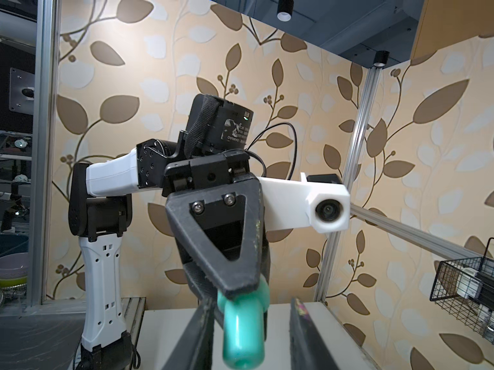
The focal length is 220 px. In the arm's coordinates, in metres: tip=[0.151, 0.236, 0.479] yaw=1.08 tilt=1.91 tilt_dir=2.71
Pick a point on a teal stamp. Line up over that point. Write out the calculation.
Teal stamp: pixel (242, 334)
Where the gripper would land: (251, 323)
Error right in the picture: about -0.004 m
Error up in the picture: about -0.003 m
Picture right, in the arm's axes = (cos(yaw), sin(yaw)) = (cos(1.08), sin(1.08)) = (0.471, 0.882)
Picture up, in the arm's axes = (-sin(yaw), cos(yaw)) = (-0.882, 0.471)
Move = error right * picture right + error up * picture up = -0.004 * (0.471, 0.882) + (-0.003) * (-0.882, 0.471) = (0.001, -0.005) m
Goal = tip + move = (0.151, 0.236) + (0.001, -0.005) = (0.152, 0.231) m
Length of the move = sqrt(0.001^2 + (-0.005)^2) = 0.005 m
Already lined up (within 0.02 m)? 0.005 < 0.02, so yes
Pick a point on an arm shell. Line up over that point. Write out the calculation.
Arm shell: pixel (101, 267)
Where the gripper would land: (251, 323)
Error right in the picture: about -0.273 m
Error up in the picture: about 0.309 m
Picture right, in the arm's axes = (cos(yaw), sin(yaw)) = (cos(1.08), sin(1.08)) = (0.471, 0.882)
Picture up, in the arm's axes = (-sin(yaw), cos(yaw)) = (-0.882, 0.471)
Move = error right * picture right + error up * picture up = -0.273 * (0.471, 0.882) + 0.309 * (-0.882, 0.471) = (-0.401, -0.095) m
Goal = tip + move = (0.151, 0.236) + (-0.401, -0.095) = (-0.250, 0.141) m
Length of the move = sqrt((-0.401)^2 + (-0.095)^2) = 0.412 m
Already lined up (within 0.02 m)? 0.412 >= 0.02, so no
